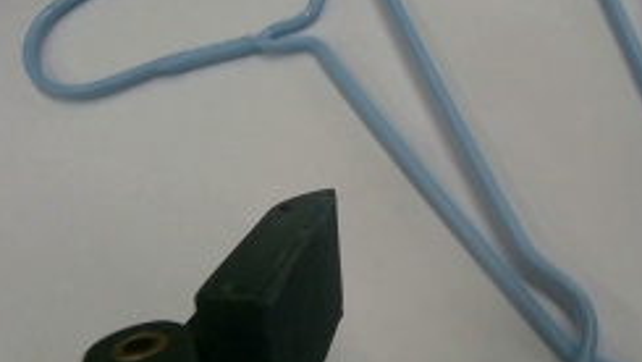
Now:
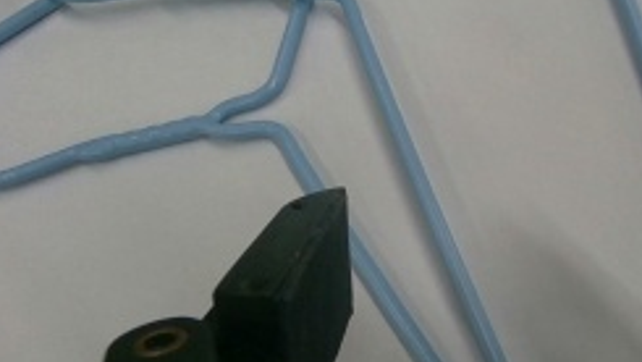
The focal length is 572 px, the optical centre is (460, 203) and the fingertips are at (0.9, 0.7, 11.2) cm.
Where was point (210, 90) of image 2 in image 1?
[260, 17]
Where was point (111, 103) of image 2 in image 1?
[180, 32]
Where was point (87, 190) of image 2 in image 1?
[164, 95]
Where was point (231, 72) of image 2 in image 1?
[276, 4]
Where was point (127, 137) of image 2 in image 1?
[195, 53]
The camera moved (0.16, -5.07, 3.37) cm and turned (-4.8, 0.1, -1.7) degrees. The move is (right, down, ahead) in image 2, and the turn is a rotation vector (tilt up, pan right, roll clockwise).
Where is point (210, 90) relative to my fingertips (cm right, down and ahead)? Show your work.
Same point in image 1: (260, 17)
Lens distortion: small
With the camera's turn undone = (260, 17) rotated by (4.8, -0.1, 1.7) degrees = (259, -44)
Shift in y = -44 - 90 = -134 px
Pixels from centre = -44 - 203 = -247 px
Depth = (focal length * move down - pixels from centre * move ahead) / shift = (572 * (-5.07) - (-247) * 3.37) / (-134) = (-2900.04 - (-832.39)) / (-134) = -2067.65 / (-134) = 15.4 cm
Right of the camera = (x - centre x) * depth / focal length = (210 - 460) * 15.4 / 572 = -6.7 cm
Down from the camera = (y - centre y) * depth / focal length = (90 - 203) * 15.4 / 572 = -3.0 cm
From the fingertips = (right, down, depth) - fingertips = (-6.7, -3.0, 15.4) - (0.9, 0.7, 11.2) = (-7.6, -3.7, 4.2) cm
If I closed now, would that point be between the fingertips? no
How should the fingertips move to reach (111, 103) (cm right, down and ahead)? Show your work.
Same point in image 1: (180, 32)
Lens distortion: small
With the camera's turn undone = (180, 32) rotated by (4.8, -0.1, 1.7) degrees = (176, -30)
Shift in y = -30 - 103 = -133 px
Pixels from centre = -30 - 203 = -233 px
Depth = (focal length * move down - pixels from centre * move ahead) / shift = (572 * (-5.07) - (-233) * 3.37) / (-133) = (-2900.04 - (-785.21)) / (-133) = -2114.83 / (-133) = 15.9 cm
Right of the camera = (x - centre x) * depth / focal length = (111 - 460) * 15.9 / 572 = -9.7 cm
Down from the camera = (y - centre y) * depth / focal length = (103 - 203) * 15.9 / 572 = -2.8 cm
From the fingertips = (right, down, depth) - fingertips = (-9.7, -2.8, 15.9) - (0.9, 0.7, 11.2) = (-10.6, -3.5, 4.7) cm
If I closed now, would that point be between the fingertips? no
